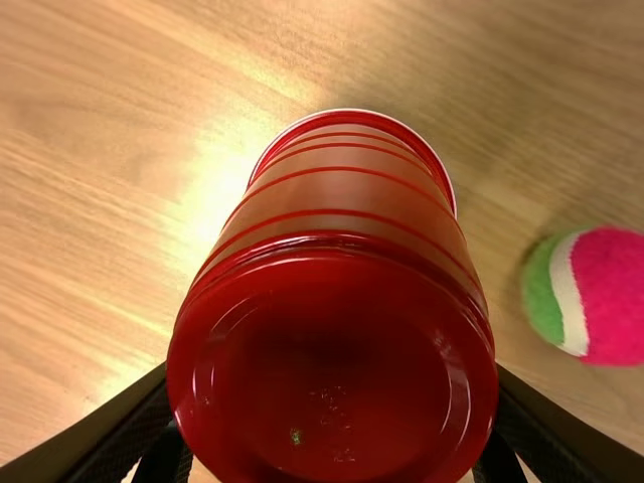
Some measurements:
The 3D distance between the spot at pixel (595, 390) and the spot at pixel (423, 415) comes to 9.0 inches.
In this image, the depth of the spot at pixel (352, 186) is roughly 3.0 inches.
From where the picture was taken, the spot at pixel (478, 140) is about 7.6 inches away.
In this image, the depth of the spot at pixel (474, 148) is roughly 7.7 inches.
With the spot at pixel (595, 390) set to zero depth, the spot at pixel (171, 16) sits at -2.1 inches.
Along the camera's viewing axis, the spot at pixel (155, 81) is 7.6 inches out.
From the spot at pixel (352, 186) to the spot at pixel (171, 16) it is 6.4 inches.
